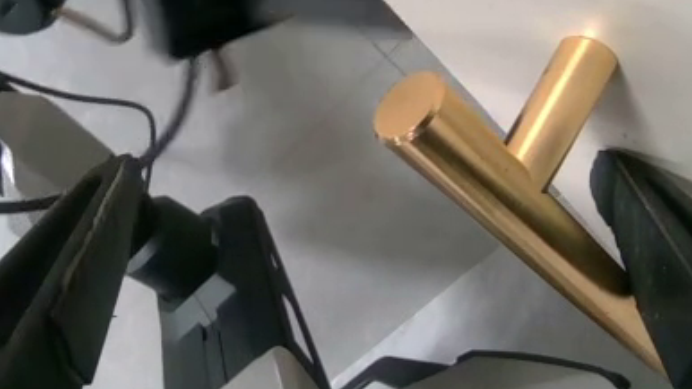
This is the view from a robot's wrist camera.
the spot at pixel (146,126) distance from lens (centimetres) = 66.5
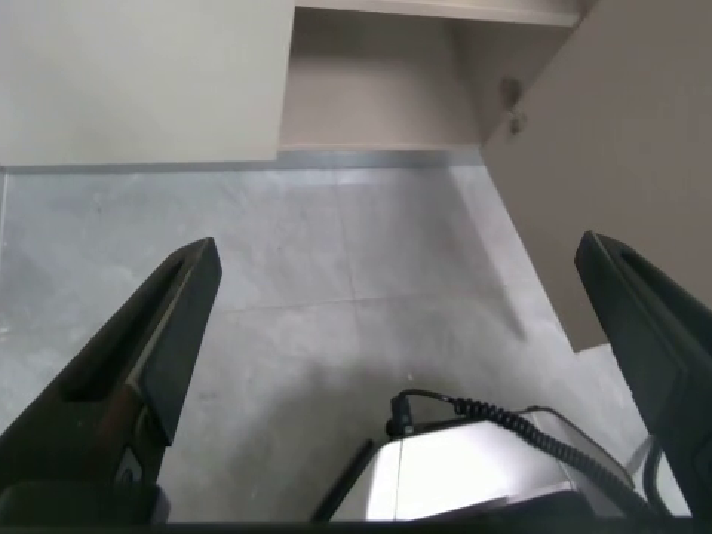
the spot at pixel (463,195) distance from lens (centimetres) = 99.5
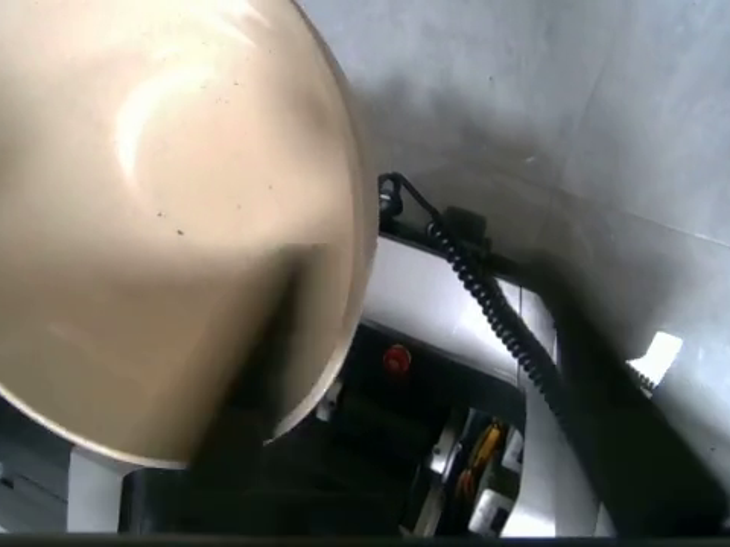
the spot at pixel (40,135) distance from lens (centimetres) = 16.4
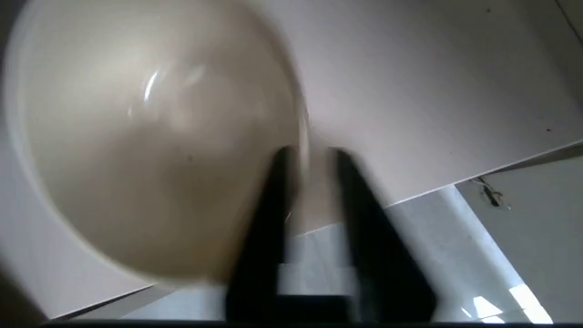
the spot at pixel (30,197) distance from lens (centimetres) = 27.0
